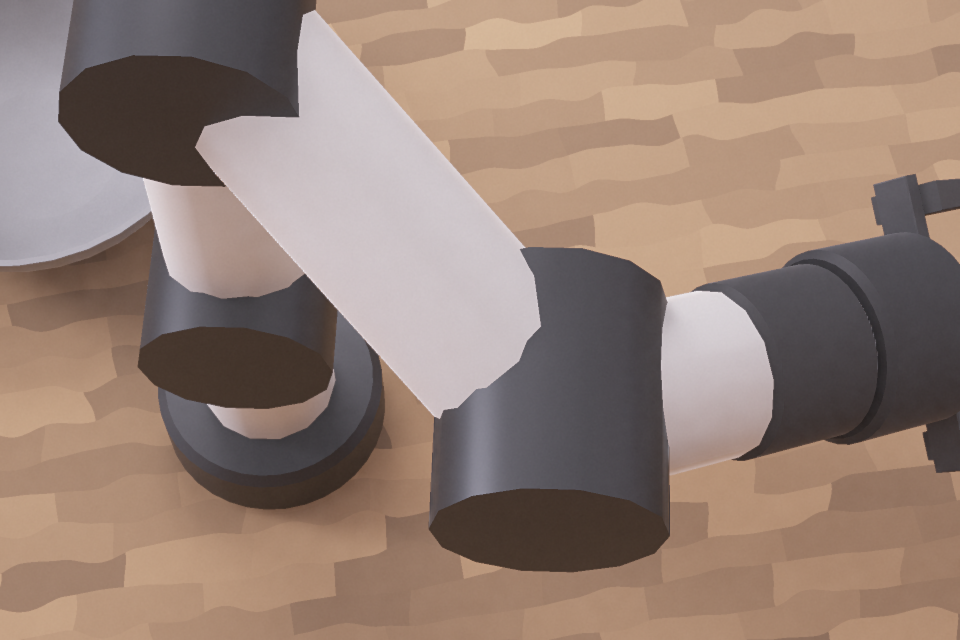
Seen from the camera, the surface at (933,437) lies at a depth of 0.73 m.
From the look of it, the surface at (33,207) is 0.95 m from the camera.
The camera sees the surface at (239,406) at a depth of 0.80 m.
Of the surface at (474,273) and the surface at (35,107), the more remote from the camera is the surface at (35,107).
Looking through the camera, the surface at (784,441) is about 0.67 m away.
The z-distance from the camera to the surface at (303,202) is 0.61 m.
